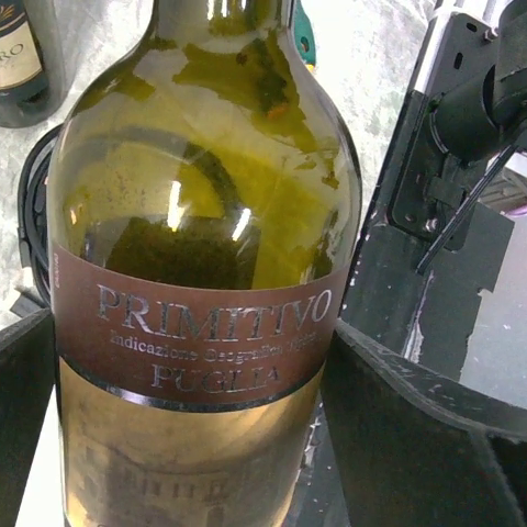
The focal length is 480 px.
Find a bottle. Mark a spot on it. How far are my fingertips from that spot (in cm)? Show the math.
Where the fingertips would meet: at (186, 322), depth ≈ 14.9 cm
Bottle: at (202, 198), depth ≈ 8.9 cm
Forward = object depth − fingertip depth = 8.9 − 14.9 = -6.0 cm
Right of the fingertips ≈ 0.5 cm
Down from the fingertips ≈ -3.0 cm
Straight-line distance = √(forward² + right² + down²) = √((-6.0)² + 0.5² + (-3.0)²) = 6.7 cm
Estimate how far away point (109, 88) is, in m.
0.100
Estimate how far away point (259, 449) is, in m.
0.110
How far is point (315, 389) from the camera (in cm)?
11.9
